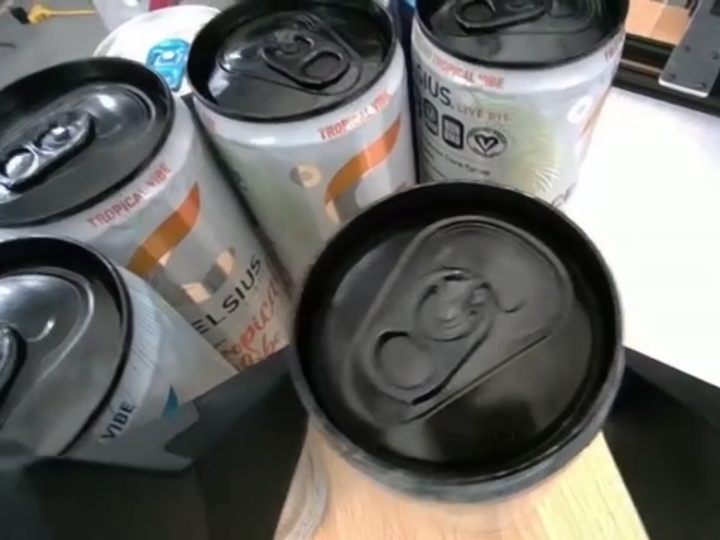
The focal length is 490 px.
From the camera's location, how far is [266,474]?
8.0 cm

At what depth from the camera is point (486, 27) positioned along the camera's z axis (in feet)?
0.399

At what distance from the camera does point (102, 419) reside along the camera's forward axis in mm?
81

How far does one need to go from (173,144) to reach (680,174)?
49.4cm

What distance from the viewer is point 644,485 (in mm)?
79

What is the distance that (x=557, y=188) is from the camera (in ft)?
0.486

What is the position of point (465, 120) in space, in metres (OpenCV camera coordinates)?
(0.028, -0.040, 0.128)

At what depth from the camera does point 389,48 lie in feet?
0.399

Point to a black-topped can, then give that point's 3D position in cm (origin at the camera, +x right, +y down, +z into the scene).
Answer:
[453, 356], at (1.7, 1.5, 8.5)

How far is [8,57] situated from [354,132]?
2.899 meters

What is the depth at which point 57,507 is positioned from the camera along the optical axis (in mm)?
40

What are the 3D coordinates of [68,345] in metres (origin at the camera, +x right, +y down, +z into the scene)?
(-0.051, 0.013, 0.089)

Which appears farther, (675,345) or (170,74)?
(675,345)

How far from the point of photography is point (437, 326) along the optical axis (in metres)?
0.088

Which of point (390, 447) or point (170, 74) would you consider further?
point (170, 74)

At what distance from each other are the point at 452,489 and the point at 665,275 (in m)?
0.413

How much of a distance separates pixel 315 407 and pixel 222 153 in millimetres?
77

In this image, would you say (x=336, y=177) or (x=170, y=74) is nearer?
(x=336, y=177)
